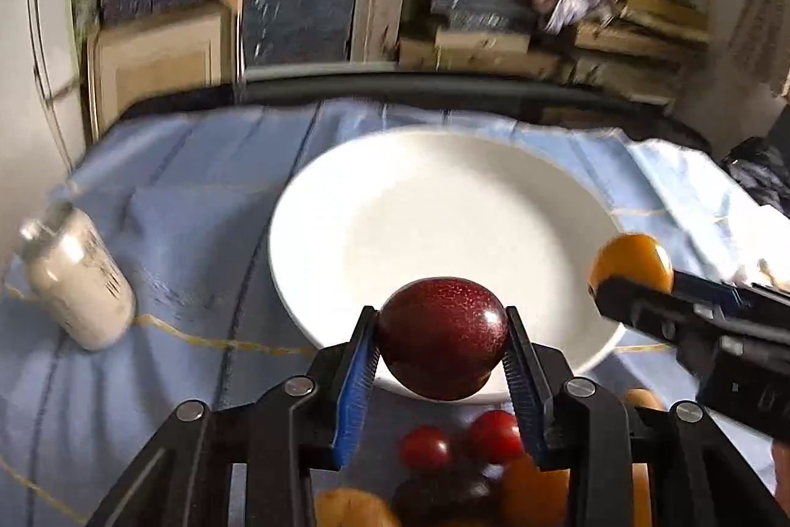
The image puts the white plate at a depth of 0.306 m.
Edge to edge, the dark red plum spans 0.039 m.
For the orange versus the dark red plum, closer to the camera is the dark red plum.
